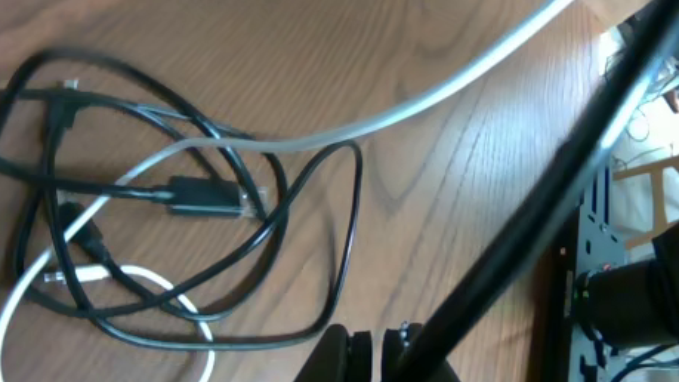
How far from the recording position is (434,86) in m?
0.431

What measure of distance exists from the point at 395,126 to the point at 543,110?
237 mm

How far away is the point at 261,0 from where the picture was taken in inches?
14.17

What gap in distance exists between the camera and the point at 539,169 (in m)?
0.475

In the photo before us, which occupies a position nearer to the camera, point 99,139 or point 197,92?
point 99,139

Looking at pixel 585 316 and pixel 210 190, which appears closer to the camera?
pixel 210 190

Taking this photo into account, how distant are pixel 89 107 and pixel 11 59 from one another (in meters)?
0.041

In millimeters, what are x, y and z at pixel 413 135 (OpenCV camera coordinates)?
(62, -46, 393)

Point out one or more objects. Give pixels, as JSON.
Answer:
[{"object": "taut black cable", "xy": [570, 136]}]

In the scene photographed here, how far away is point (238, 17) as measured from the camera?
1.123 feet

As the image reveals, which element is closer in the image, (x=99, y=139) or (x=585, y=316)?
(x=99, y=139)

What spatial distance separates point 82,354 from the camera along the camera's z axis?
8.70 inches

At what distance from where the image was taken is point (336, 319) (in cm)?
29.2

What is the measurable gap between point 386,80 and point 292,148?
0.125 meters

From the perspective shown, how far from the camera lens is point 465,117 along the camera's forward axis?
440 mm

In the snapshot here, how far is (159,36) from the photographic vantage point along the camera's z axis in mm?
303

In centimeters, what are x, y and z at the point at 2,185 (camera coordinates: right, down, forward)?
(-15.3, -0.2, 23.0)

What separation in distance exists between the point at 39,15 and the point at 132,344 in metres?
0.182
